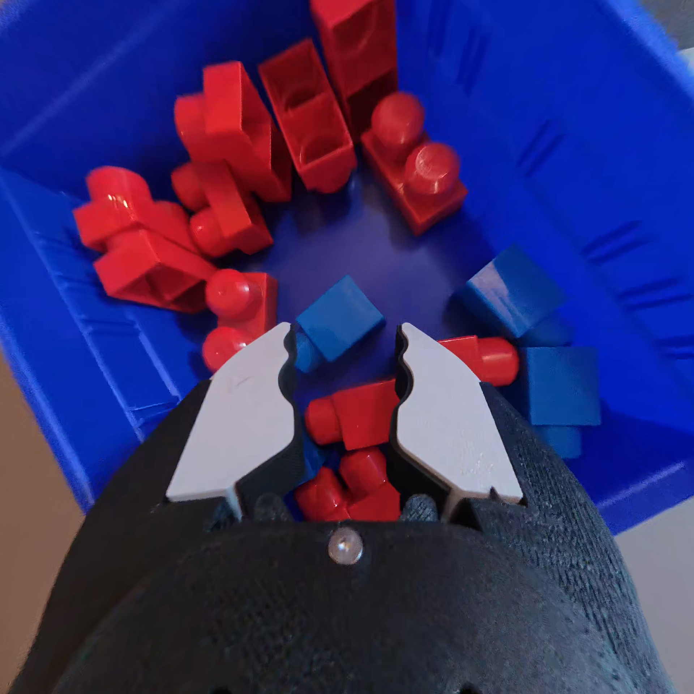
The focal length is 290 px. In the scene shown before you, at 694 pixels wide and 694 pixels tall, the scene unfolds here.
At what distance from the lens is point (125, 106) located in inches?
5.64

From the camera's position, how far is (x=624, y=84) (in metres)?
0.083

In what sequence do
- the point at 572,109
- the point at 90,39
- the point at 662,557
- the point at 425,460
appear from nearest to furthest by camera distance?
1. the point at 425,460
2. the point at 572,109
3. the point at 90,39
4. the point at 662,557

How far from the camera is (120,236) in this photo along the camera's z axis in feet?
0.459

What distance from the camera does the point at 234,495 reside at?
2.45 inches

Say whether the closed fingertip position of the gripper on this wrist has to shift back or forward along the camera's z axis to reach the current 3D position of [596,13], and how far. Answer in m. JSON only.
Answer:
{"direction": "back", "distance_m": 0.065}

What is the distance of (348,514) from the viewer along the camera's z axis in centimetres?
15.2

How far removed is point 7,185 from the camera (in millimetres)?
134

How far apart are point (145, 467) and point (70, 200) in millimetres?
178

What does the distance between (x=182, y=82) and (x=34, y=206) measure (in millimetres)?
95

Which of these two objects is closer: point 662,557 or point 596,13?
point 596,13

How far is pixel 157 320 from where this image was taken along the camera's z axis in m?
0.167

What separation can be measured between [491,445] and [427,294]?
12.2 centimetres

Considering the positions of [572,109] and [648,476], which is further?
[648,476]

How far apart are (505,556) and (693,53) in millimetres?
284

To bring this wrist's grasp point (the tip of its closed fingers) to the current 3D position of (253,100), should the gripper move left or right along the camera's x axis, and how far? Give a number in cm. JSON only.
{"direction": "left", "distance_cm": 4.7}

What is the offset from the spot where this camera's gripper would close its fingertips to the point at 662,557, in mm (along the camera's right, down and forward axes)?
(175, 125, 17)

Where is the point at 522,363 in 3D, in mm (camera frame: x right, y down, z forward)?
(89, 8, 148)

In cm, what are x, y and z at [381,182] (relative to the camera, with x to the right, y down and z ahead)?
(2.1, -10.3, 18.3)

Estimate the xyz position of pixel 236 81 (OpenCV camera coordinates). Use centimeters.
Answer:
(-4.9, -11.9, 13.1)

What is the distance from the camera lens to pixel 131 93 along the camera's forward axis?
0.141 m

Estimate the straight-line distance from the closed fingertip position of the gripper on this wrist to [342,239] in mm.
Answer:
74

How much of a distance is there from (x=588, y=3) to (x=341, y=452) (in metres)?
0.199

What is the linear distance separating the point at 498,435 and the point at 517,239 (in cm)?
12.1

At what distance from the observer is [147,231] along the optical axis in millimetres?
140

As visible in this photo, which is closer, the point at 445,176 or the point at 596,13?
the point at 596,13

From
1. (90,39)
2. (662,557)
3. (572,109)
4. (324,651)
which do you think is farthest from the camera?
(662,557)
